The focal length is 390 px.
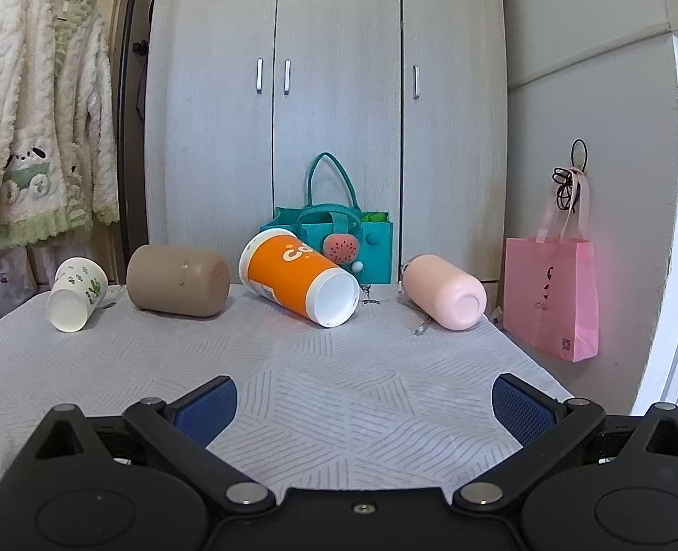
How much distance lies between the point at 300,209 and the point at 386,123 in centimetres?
33.8

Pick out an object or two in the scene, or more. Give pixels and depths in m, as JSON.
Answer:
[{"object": "grey wardrobe", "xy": [327, 80], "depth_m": 0.967}, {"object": "teal felt bag", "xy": [335, 235], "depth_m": 0.849}, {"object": "pink bag", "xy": [554, 293], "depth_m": 0.800}]

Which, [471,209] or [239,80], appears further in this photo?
[471,209]

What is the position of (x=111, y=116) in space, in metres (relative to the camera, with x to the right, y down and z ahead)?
(-0.594, -0.414, 0.847)

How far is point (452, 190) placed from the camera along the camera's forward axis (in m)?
1.100

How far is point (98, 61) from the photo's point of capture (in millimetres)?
771

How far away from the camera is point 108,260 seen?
1065mm

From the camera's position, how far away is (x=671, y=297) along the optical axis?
542 millimetres

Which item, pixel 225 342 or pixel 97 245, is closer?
pixel 225 342

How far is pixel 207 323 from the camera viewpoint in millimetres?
397

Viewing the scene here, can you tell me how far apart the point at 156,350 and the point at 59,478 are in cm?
31.2

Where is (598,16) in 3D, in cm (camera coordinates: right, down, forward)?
(58.2, -60.8, 61.4)

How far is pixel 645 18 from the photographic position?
0.473 metres

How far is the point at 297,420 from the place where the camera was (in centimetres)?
24.1

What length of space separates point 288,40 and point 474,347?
3.071 feet

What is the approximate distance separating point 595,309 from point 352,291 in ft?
2.023

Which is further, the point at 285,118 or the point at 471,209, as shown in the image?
the point at 471,209

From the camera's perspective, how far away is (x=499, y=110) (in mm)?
1067
